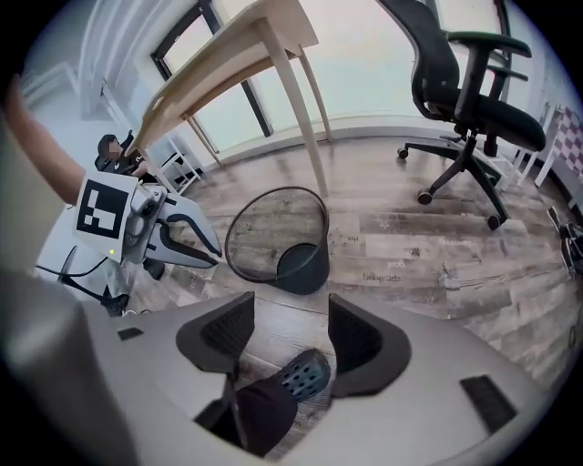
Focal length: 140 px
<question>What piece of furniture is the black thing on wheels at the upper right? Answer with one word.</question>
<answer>Chair</answer>
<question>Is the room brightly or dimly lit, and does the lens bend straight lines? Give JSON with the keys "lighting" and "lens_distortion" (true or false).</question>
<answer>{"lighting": "bright", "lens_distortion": true}</answer>
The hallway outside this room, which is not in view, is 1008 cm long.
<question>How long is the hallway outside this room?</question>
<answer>1008 cm</answer>
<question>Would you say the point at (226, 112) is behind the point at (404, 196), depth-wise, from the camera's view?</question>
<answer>yes</answer>
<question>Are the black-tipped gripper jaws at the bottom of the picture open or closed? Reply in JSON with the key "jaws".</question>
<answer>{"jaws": "open"}</answer>
